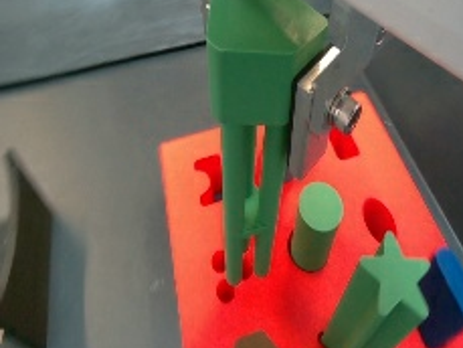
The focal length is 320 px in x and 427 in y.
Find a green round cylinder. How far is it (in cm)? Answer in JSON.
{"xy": [320, 209], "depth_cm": 22.8}
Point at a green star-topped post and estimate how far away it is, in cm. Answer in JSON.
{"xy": [383, 302], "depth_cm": 14.6}
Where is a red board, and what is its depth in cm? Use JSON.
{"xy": [292, 304], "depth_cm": 24.7}
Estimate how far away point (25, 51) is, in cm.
41.8
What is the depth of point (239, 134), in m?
0.14
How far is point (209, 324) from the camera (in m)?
0.24
